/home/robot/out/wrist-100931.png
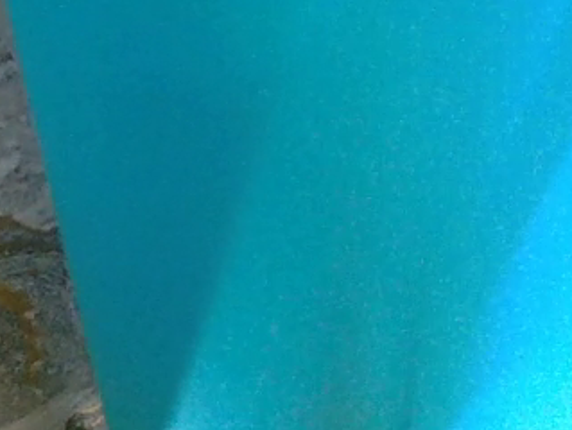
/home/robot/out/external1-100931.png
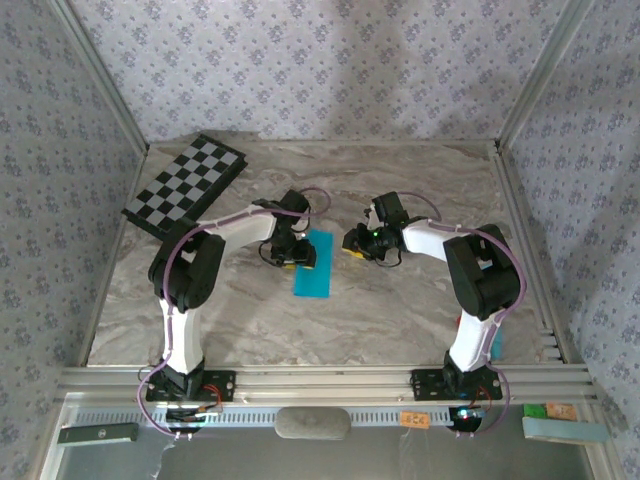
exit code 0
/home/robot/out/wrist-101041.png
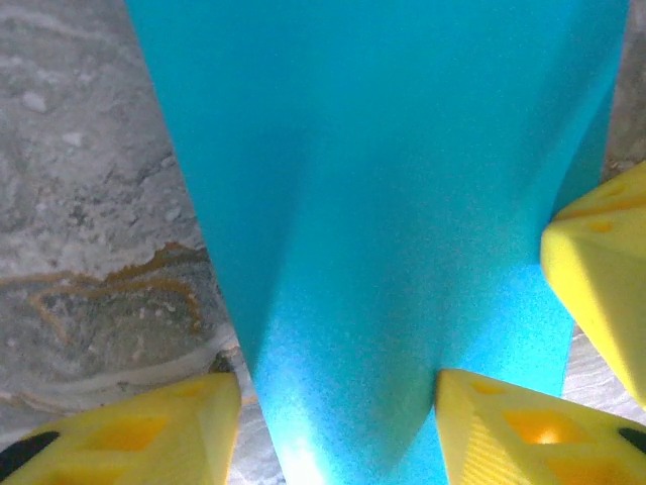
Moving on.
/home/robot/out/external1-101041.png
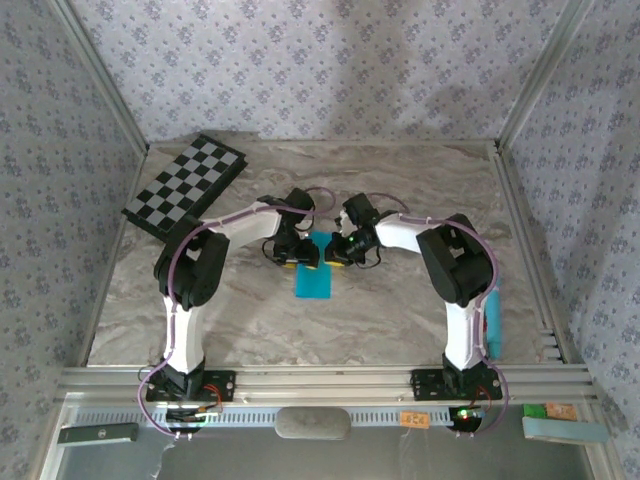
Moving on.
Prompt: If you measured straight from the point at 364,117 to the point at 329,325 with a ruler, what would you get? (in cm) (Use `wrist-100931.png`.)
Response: About 2.5 centimetres apart.

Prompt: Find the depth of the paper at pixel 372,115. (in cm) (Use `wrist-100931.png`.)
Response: 7.7 centimetres, roughly.

